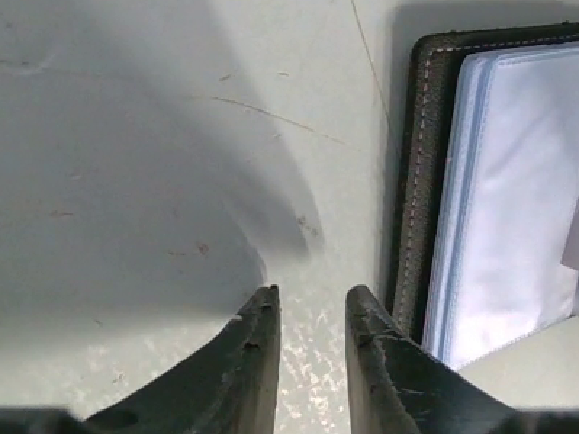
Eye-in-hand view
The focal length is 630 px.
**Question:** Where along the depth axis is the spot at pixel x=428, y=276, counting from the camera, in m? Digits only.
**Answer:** 0.170

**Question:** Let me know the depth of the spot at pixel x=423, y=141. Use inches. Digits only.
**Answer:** 5.9

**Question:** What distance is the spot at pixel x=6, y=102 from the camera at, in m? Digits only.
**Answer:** 0.108

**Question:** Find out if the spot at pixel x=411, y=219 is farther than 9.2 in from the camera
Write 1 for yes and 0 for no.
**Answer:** 0

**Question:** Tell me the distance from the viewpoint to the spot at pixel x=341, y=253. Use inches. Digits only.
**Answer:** 6.3

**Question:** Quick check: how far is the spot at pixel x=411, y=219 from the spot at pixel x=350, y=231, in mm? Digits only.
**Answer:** 16

